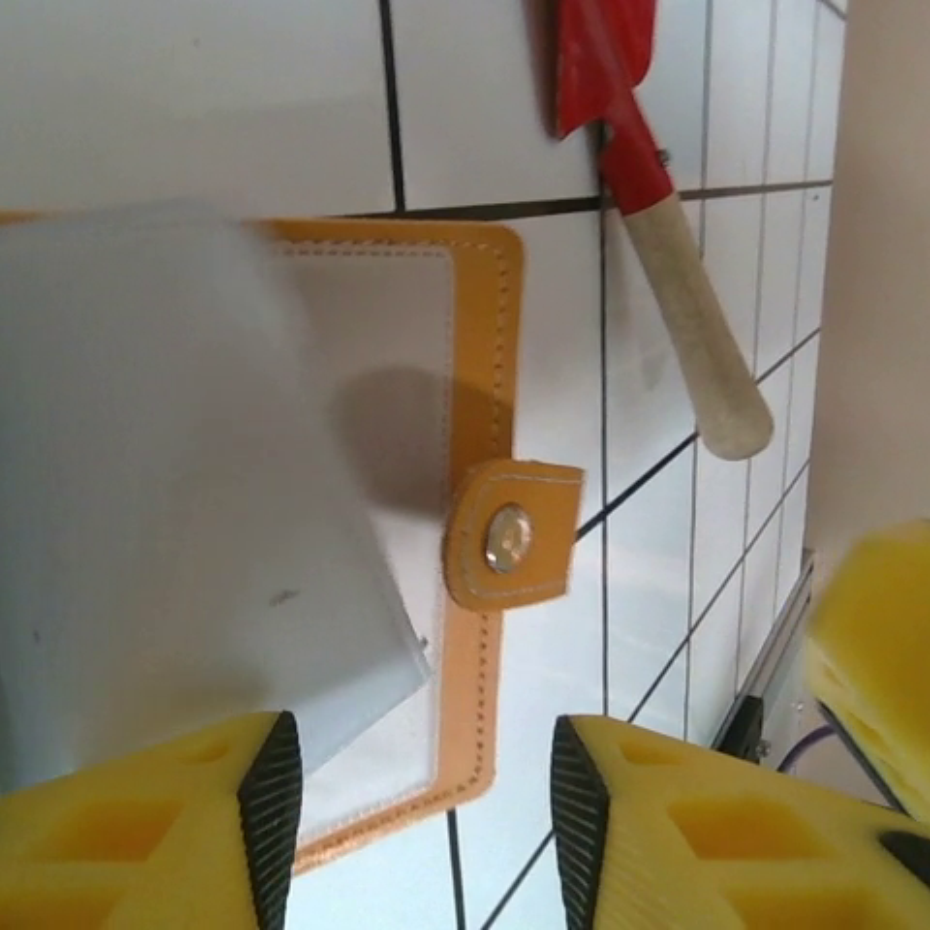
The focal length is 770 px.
Operator: sideways move needed to align with the red spatula?
Robot: 0.048m to the right.
Operator: Depth of the red spatula from the viewer?
Robot: Roughly 0.200m.
Operator: In the end effector frame, what up/down move lines me up with the red spatula?
Robot: 0.085m up.
